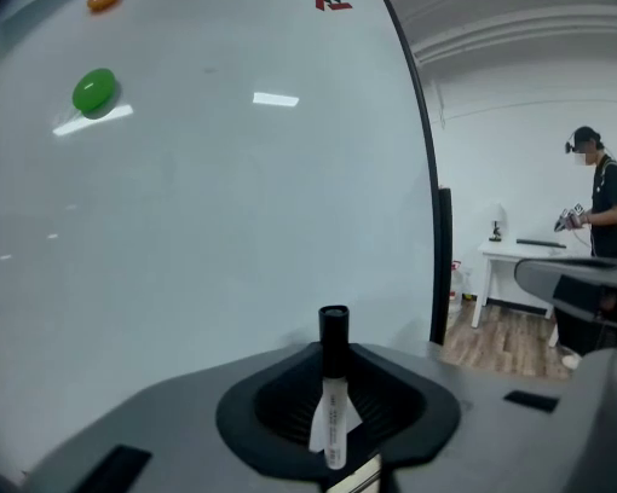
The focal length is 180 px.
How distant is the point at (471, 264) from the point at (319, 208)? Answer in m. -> Somewhere around 2.382 metres.
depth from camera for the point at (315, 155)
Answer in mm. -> 135 millimetres, roughly.
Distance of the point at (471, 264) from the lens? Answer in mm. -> I'd say 1618 millimetres.
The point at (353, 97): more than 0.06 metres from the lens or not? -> yes
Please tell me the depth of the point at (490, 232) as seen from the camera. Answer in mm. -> Somewhere near 1396 millimetres.
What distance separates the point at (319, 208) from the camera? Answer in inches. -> That's 5.5 inches.
